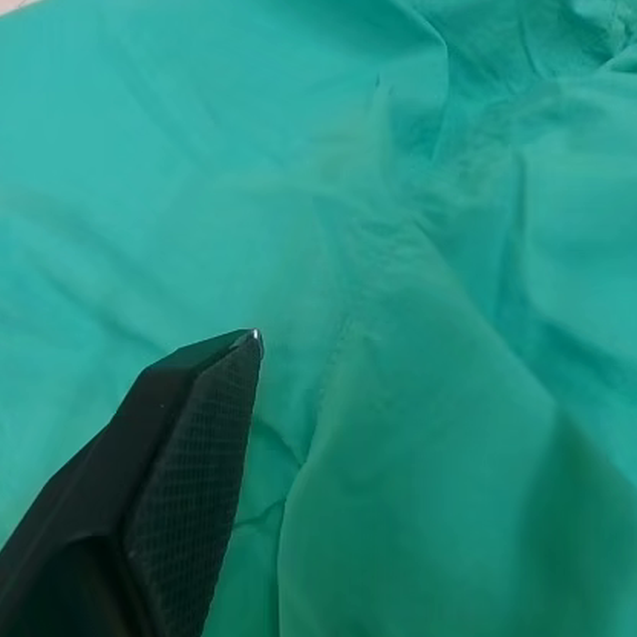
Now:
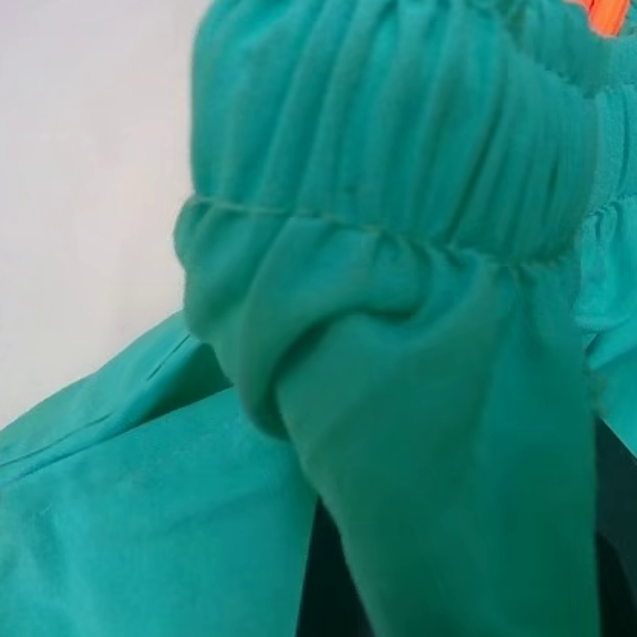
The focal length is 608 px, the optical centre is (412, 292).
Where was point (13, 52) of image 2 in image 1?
out of view
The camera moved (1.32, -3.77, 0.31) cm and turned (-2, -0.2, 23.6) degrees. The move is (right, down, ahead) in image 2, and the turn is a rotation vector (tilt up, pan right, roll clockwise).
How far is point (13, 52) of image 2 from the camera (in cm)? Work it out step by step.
Same point in image 1: out of view, so can't triangulate
Estimated depth ~ 29.7 cm
